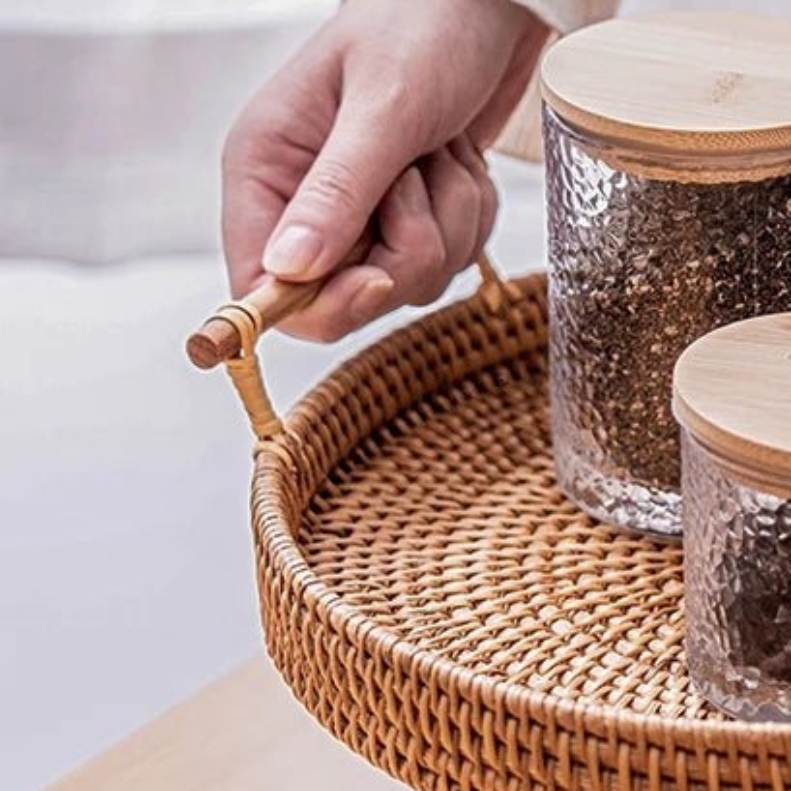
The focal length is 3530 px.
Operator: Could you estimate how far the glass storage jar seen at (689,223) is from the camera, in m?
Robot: 1.014 m
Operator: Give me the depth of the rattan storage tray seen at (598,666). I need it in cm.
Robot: 98.0 cm
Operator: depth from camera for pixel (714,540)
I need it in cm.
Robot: 93.7 cm
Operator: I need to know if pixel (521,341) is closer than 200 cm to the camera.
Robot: yes
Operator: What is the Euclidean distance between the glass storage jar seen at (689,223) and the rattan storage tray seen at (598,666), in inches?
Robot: 5.2 in
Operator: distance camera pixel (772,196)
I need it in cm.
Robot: 101.5 cm
